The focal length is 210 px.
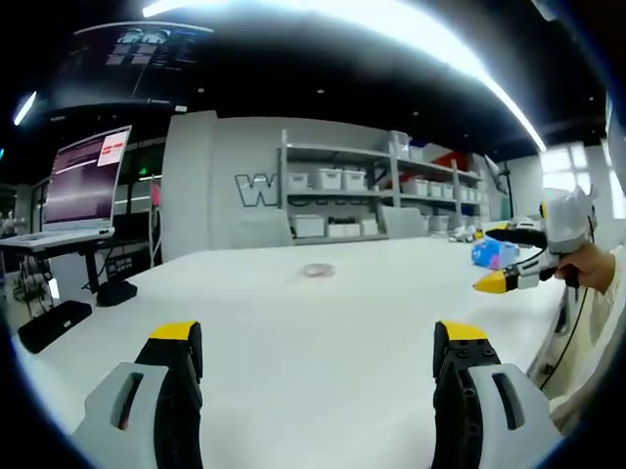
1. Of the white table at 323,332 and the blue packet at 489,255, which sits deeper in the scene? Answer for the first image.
blue packet
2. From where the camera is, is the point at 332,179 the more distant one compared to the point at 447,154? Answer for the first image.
No.
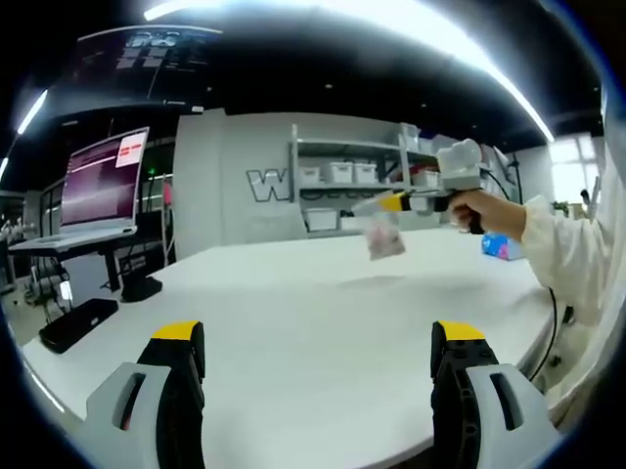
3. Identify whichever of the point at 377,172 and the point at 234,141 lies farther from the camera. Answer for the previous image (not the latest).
point at 377,172
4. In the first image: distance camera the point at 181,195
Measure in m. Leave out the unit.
2.35
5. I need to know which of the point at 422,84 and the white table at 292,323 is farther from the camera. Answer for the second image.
point at 422,84
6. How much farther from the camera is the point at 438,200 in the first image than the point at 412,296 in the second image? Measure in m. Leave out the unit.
2.99
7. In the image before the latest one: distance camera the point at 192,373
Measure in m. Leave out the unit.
0.06
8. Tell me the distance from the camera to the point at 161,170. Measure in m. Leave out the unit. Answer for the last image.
2.58
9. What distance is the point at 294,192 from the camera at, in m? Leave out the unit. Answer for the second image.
2.38
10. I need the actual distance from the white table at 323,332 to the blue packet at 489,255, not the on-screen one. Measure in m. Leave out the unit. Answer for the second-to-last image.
0.49
